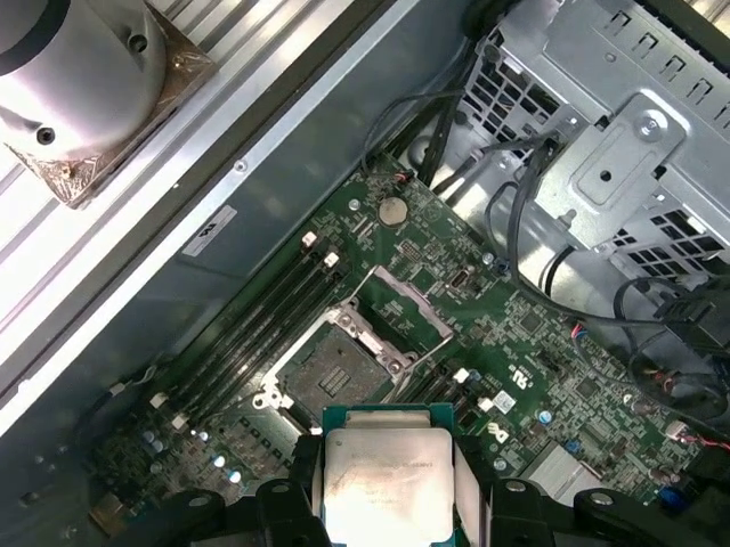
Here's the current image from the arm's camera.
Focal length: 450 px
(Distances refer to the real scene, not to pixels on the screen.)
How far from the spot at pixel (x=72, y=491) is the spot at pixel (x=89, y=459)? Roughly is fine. ~6 cm
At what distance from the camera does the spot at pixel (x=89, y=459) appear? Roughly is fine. ~31 cm
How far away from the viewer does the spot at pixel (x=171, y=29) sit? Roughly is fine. ~35 cm
